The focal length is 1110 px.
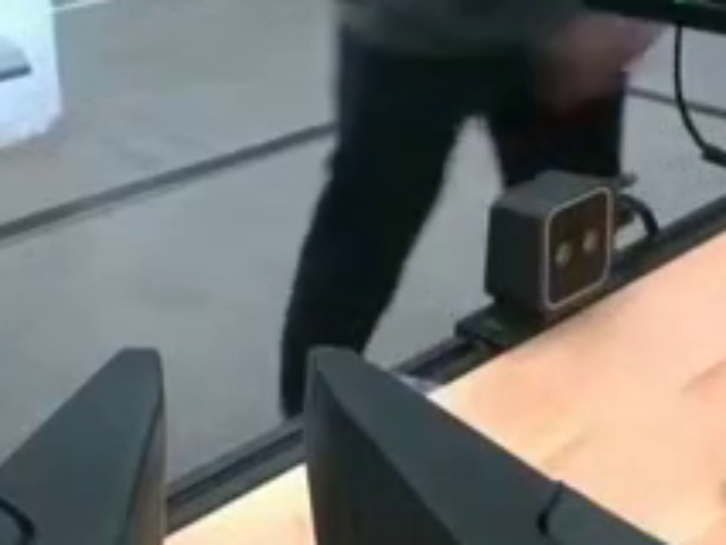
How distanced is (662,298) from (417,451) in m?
0.411

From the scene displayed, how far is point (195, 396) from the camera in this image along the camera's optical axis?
1.784 metres

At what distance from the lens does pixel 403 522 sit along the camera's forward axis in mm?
85

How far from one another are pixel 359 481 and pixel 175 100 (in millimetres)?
2947

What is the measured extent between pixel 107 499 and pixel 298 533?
275 millimetres

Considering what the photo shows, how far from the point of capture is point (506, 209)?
45.1cm

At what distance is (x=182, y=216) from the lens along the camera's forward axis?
7.750ft

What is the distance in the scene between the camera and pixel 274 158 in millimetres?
2639

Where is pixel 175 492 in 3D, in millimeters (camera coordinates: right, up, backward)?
(-60, -70, -351)

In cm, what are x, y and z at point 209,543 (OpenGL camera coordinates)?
(-4.7, -8.1, -33.4)

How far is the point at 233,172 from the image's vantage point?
2.571 m

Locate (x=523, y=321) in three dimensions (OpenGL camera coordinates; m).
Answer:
(0.061, -0.019, -0.461)

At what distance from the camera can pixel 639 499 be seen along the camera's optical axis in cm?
36.7

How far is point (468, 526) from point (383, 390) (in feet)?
0.074

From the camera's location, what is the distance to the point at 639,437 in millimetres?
395

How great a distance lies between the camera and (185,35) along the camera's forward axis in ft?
11.479
